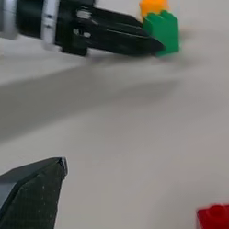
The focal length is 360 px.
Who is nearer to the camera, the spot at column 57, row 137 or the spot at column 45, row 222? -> The spot at column 45, row 222
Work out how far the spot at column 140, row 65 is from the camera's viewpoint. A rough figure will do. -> Approximately 40 cm
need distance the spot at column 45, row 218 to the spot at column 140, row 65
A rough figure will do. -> Approximately 32 cm
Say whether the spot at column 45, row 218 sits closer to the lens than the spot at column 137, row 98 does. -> Yes
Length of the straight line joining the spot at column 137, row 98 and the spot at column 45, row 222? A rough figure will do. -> Approximately 25 cm
